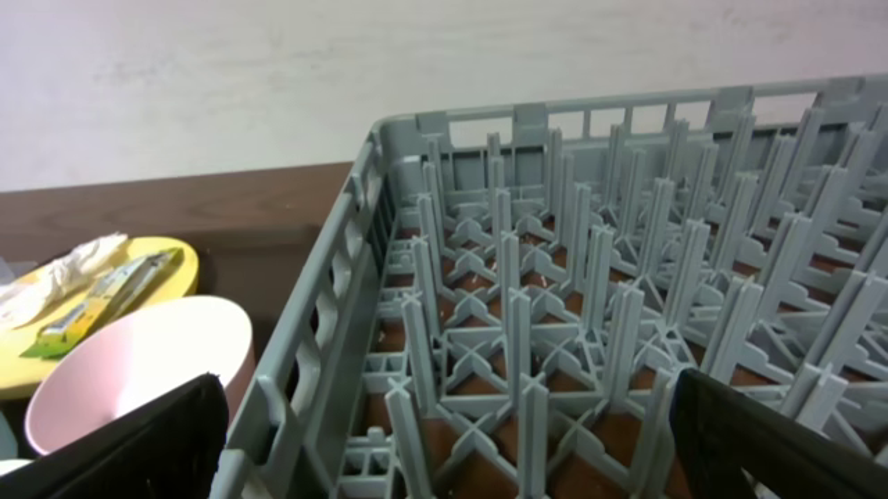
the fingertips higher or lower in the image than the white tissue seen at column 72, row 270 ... lower
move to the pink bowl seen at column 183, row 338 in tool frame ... left by 7.0 inches, down by 4.5 inches and forward by 7.1 inches
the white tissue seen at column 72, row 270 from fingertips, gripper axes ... left by 13.0 inches, down by 4.4 inches and forward by 11.0 inches
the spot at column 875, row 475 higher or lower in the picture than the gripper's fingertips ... lower
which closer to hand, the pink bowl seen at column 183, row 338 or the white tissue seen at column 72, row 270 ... the pink bowl
